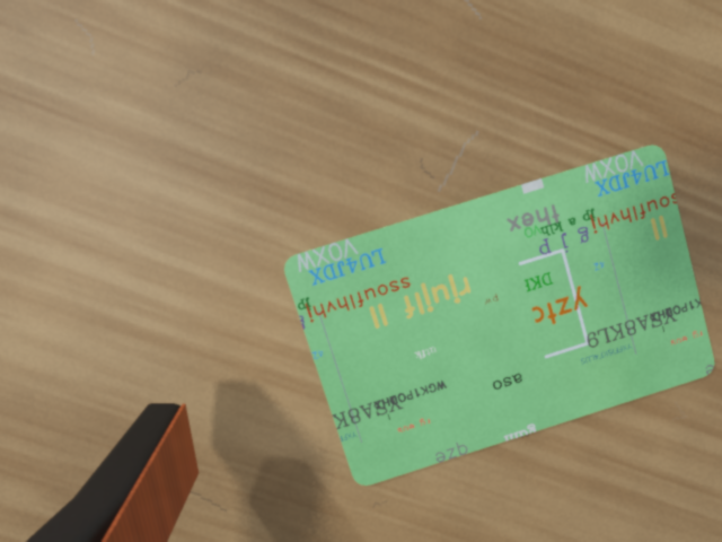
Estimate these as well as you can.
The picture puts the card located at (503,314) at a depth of five inches.
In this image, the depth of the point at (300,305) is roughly five inches.
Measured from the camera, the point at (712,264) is five inches away.
